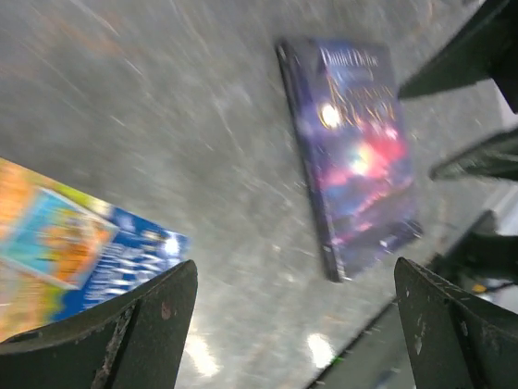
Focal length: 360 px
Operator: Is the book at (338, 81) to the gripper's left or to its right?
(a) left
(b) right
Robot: (b)
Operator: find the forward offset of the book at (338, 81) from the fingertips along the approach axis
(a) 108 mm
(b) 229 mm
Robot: (b)
